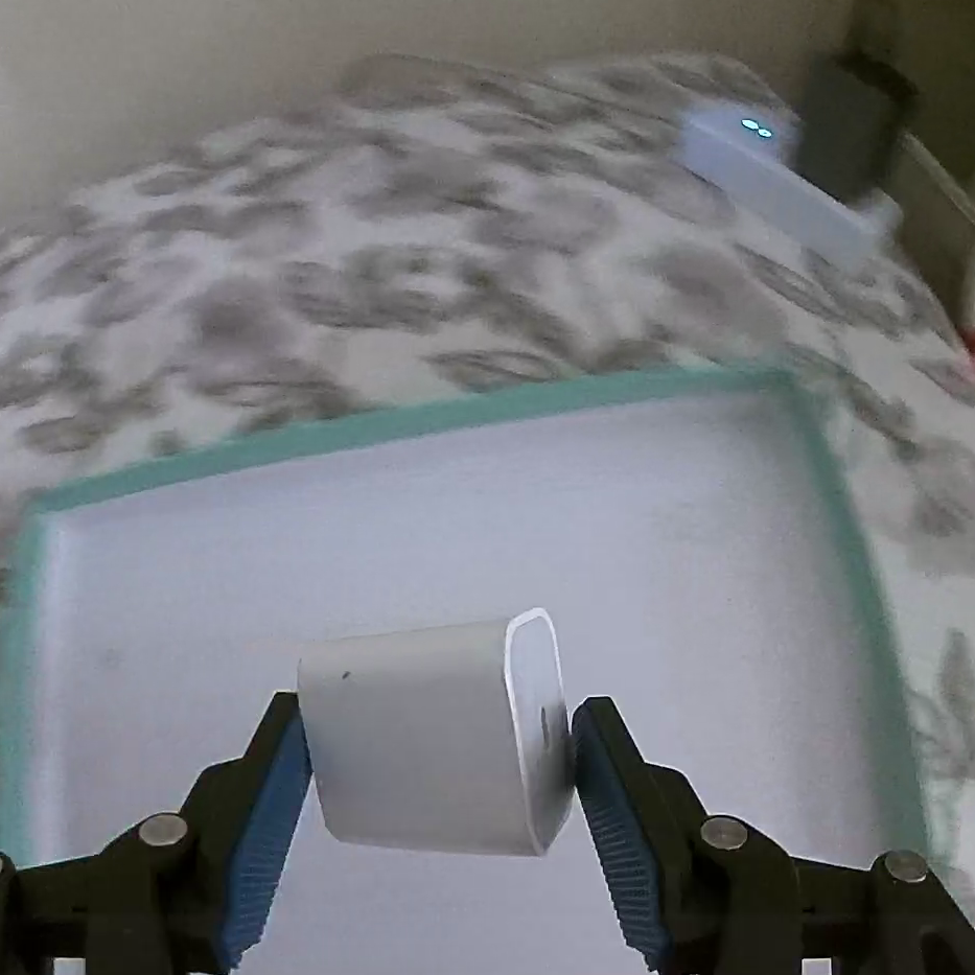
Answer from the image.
If the left half of the photo were blacked out, could you still see the white power strip?
Options: no | yes
Answer: yes
If the white power strip should be pushed away from the white charger cube located at (438, 734), do the fingers go on its left or right side in the camera image?
Options: right | left
Answer: left
If the white power strip and the white charger cube located at (438, 734) were towed in a line straight toward the camera, would the white power strip be in front?
Options: no | yes
Answer: no
If this photo were converted to a disparity image with closer points shown lighter, which would be darker, the white power strip or the white charger cube located at (438, 734)?
Options: the white charger cube | the white power strip
Answer: the white power strip
